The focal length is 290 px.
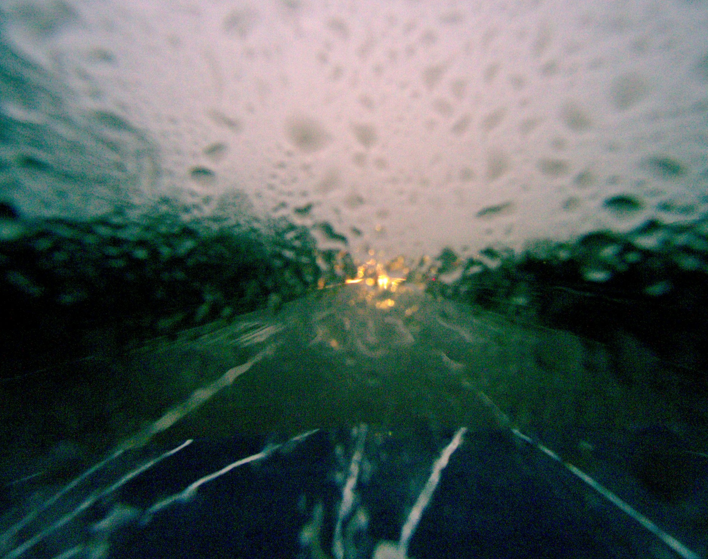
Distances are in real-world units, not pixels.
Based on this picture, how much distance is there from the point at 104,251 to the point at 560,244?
4129 cm

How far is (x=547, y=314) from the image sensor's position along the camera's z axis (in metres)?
11.3

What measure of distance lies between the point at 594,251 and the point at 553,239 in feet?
26.6

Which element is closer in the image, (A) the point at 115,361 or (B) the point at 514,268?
(A) the point at 115,361

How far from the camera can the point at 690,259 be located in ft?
66.3

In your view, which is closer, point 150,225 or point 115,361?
point 115,361

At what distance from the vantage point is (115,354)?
7.87 m

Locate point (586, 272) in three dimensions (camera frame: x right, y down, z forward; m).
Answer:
(24.54, -0.71, 29.98)

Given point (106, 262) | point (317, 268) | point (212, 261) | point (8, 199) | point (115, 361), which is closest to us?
point (115, 361)

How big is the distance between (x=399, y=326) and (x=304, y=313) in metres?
6.59

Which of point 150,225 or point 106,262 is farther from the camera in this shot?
point 150,225

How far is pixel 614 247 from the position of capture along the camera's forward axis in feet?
84.6

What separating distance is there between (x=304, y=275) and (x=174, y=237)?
23388mm

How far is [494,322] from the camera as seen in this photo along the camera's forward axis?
34.3 feet

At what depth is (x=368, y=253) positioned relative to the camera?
13.2 ft

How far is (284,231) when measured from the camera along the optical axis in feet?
221

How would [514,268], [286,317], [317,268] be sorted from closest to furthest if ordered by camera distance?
[286,317]
[514,268]
[317,268]

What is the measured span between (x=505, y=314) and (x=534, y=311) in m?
1.26

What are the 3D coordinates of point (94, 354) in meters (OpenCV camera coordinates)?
(-6.72, 1.94, 7.89)

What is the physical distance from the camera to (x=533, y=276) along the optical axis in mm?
36280

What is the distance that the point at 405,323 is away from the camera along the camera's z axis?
11.1 m

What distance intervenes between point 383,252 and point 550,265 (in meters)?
38.3

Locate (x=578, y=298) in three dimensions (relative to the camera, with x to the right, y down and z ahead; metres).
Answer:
(6.74, 0.56, 8.55)
